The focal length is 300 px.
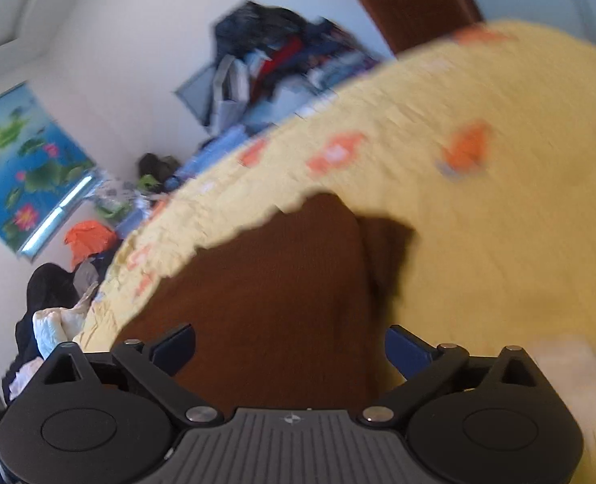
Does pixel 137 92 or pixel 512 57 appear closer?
pixel 512 57

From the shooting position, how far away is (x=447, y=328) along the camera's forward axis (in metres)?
0.160

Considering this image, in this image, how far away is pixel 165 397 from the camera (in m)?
0.059

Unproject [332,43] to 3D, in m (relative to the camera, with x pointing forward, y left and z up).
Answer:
(1.766, -0.245, 1.399)

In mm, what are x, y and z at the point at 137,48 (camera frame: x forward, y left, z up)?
(2074, 1482, 1841)

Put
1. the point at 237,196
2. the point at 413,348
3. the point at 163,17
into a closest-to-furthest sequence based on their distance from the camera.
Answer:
the point at 413,348, the point at 237,196, the point at 163,17

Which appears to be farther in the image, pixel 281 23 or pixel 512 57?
pixel 281 23

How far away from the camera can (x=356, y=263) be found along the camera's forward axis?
23.9 centimetres

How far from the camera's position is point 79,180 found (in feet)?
7.151

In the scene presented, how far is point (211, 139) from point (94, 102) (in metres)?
1.698

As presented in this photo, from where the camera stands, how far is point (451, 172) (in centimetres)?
24.7

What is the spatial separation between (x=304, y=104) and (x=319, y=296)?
6.157ft

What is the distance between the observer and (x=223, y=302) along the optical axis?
309 millimetres

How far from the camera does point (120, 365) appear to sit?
6.9cm

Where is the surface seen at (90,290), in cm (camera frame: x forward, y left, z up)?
(80.8, 68.6, -15.3)

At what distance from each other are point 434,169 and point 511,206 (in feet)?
0.318

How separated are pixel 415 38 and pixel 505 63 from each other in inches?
85.73

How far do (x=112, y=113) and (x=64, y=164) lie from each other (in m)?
0.822

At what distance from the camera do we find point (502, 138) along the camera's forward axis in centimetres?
22.9

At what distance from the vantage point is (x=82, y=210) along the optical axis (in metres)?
2.139

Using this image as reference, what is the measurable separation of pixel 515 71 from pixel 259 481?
48.1cm

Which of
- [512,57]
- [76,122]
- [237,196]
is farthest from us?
[76,122]

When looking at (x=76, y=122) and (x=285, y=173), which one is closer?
(x=285, y=173)
